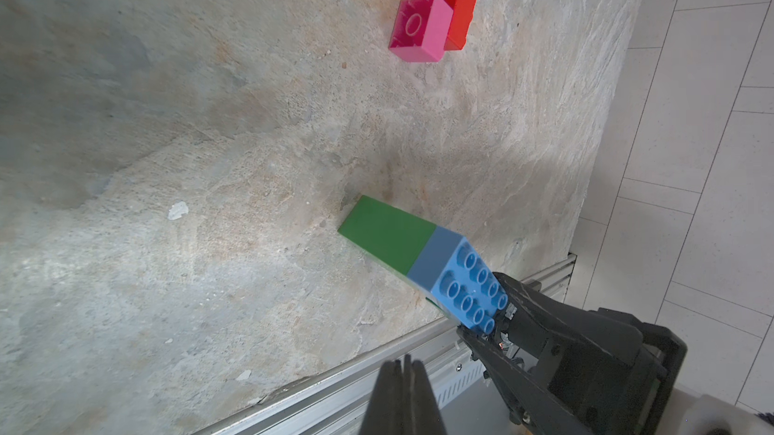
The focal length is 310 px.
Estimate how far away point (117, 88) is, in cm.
12.2
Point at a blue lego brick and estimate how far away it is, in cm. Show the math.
Location: (450, 271)
Endpoints: (442, 307), (479, 258)
Size in pixels = sqrt((479 - 442)**2 + (307 - 258)**2) = 61 px
Real size ~ 3.1 cm
Depth = focal length * real size / size in pixels = 310 * 3.1 / 61 = 15.8 cm
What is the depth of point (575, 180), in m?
0.573
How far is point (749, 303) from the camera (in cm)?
54.5
